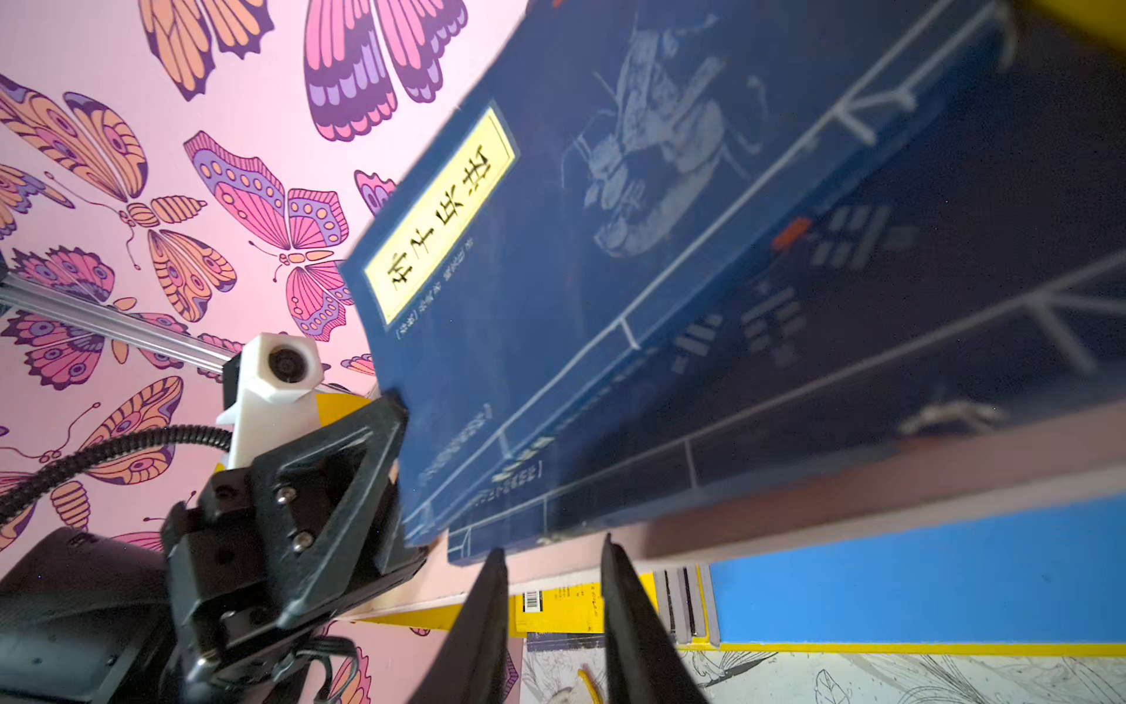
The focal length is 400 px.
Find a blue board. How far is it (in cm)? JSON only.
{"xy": [944, 299], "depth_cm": 5.4}
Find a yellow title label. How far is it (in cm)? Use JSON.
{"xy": [428, 233], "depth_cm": 16.4}
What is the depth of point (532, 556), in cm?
13.2
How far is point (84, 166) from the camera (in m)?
0.467
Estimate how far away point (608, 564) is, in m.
0.089
